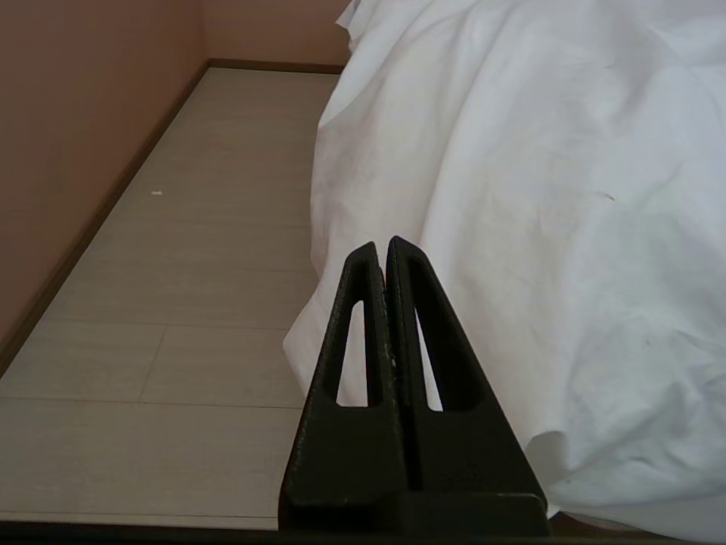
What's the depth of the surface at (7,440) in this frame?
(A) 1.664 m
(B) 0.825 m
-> (B) 0.825 m
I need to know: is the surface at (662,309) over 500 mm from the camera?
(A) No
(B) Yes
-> (A) No
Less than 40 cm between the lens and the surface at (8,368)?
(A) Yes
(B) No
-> (B) No
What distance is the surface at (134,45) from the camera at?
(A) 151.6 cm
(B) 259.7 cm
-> (A) 151.6 cm
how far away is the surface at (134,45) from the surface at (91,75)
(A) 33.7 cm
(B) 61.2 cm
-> (A) 33.7 cm
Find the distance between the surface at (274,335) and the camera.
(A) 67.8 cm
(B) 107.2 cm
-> (B) 107.2 cm
